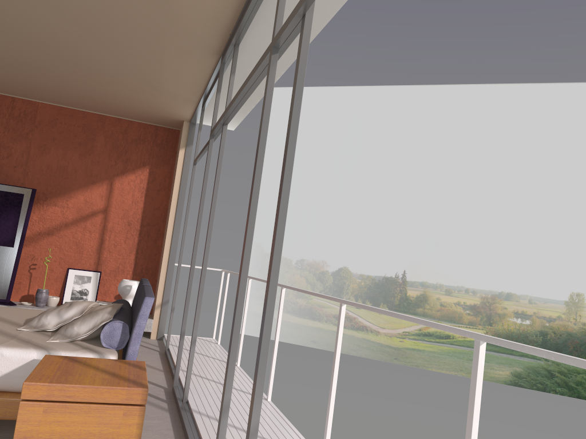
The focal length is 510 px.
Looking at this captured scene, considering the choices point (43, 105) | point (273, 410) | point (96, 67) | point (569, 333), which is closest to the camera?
point (273, 410)

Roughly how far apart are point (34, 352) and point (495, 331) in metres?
20.8

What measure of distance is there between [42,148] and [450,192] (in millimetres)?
18362

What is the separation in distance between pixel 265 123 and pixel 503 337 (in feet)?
68.4

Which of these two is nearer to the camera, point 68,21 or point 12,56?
point 68,21

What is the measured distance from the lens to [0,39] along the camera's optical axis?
5.16 m

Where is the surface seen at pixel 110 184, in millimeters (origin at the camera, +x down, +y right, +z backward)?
(-517, -2732, -7584)

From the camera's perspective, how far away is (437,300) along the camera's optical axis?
2194 cm

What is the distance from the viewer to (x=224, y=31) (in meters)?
4.32

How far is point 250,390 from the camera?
4.67m

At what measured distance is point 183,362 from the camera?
5515 mm

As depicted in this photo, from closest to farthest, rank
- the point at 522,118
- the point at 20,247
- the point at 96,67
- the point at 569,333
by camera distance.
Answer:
the point at 96,67 → the point at 20,247 → the point at 569,333 → the point at 522,118

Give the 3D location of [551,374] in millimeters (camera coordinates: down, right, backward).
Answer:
(6115, 10170, -19975)

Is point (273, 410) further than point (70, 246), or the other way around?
point (70, 246)

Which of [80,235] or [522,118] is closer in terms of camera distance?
[80,235]

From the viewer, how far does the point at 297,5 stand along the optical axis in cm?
228

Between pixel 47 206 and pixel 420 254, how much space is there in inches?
701

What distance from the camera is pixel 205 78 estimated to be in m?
5.52

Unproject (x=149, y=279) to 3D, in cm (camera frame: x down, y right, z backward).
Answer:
(91, -217, -769)

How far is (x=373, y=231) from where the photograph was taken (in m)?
23.4

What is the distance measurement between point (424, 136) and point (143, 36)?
65.6 feet

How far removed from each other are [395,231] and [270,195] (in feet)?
21.4

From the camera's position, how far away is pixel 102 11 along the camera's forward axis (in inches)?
167
